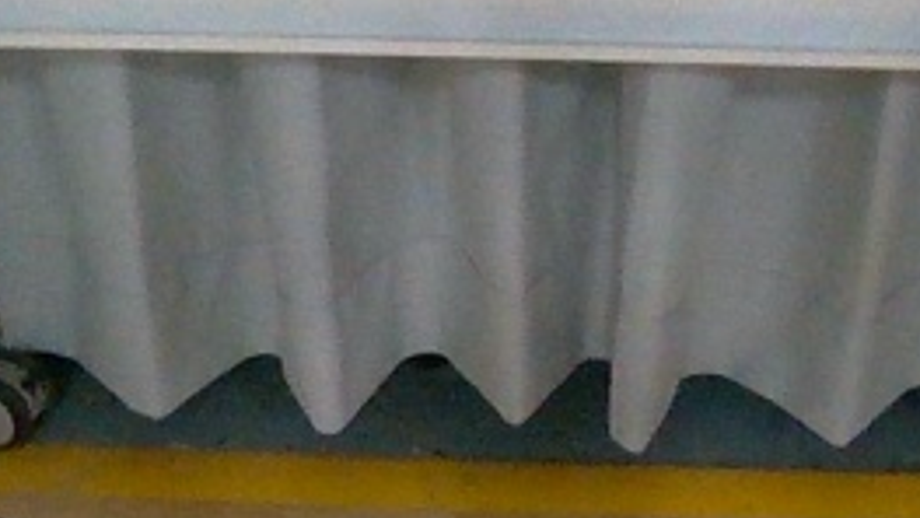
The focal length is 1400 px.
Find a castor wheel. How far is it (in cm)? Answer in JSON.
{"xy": [1, 400], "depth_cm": 92.8}
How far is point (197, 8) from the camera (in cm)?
78.1
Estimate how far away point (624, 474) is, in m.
0.937
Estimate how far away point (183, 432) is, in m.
0.957
